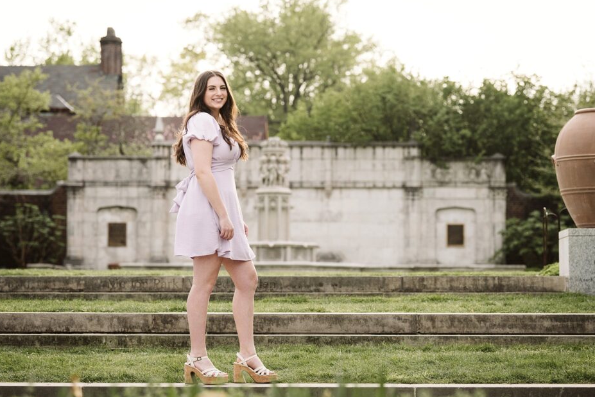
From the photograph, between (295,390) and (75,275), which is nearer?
(295,390)

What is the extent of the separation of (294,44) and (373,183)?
67.0 ft

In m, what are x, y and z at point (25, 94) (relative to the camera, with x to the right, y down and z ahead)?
(-10.55, -4.03, 34.70)

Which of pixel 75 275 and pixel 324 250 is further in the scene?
pixel 324 250

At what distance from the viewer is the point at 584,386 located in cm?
669

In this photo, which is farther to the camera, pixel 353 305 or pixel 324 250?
pixel 324 250

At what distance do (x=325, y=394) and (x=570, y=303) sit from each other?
7771mm

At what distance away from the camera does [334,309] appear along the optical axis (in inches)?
394

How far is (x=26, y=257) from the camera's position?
101 feet

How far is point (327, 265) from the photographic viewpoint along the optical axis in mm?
20900

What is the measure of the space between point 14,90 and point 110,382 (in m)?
29.6

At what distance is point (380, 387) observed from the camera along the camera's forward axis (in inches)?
138

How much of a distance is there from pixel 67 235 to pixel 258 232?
39.4 feet

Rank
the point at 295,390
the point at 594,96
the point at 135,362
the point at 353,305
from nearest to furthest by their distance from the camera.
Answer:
1. the point at 295,390
2. the point at 135,362
3. the point at 353,305
4. the point at 594,96

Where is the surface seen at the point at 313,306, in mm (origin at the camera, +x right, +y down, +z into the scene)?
(185, 1246, 10269)

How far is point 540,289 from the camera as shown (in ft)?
38.4

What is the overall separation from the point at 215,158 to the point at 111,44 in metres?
46.1

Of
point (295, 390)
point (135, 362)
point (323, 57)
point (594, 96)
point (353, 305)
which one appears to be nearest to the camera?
point (295, 390)

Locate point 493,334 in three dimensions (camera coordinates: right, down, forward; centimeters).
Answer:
(197, 136, 895)

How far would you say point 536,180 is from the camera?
31.8m

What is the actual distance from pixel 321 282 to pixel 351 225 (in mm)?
19608

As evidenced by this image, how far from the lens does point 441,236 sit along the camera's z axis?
3117 centimetres

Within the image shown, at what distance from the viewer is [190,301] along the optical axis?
6.71 metres
